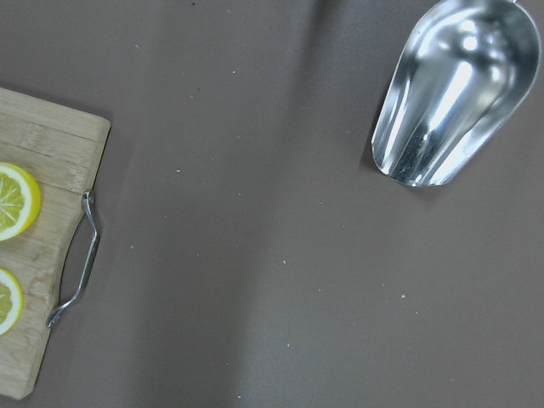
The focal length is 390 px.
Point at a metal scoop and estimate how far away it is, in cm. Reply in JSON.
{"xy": [467, 68], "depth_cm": 30.4}
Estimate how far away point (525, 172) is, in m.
0.330
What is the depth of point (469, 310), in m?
0.329
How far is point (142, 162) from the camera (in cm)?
33.6
